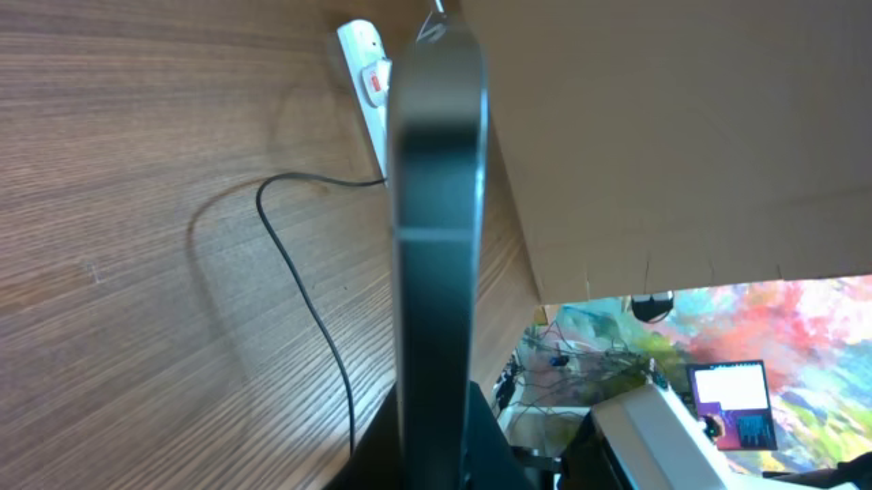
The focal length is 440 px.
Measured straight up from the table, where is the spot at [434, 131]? roughly 31.9 cm
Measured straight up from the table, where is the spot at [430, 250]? roughly 31.4 cm
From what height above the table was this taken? roughly 34.1 cm
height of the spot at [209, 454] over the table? roughly 0.0 cm
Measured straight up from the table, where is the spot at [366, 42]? roughly 2.3 cm
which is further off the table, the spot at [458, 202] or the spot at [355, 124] the spot at [458, 202]
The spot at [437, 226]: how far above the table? roughly 31.6 cm
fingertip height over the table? roughly 28.5 cm
